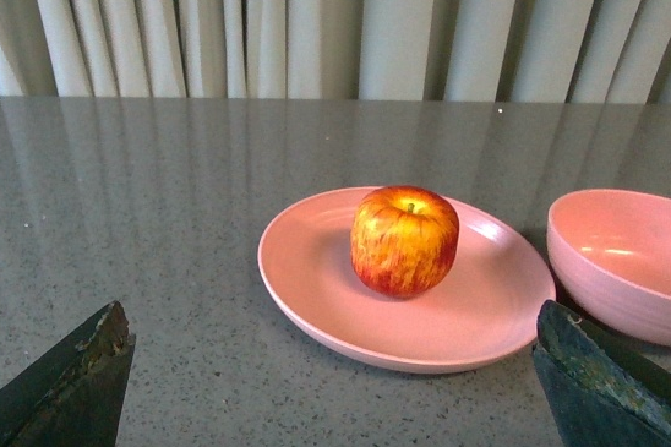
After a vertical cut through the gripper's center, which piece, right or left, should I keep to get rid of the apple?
Left.

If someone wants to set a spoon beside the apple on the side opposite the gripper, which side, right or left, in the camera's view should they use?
Right.

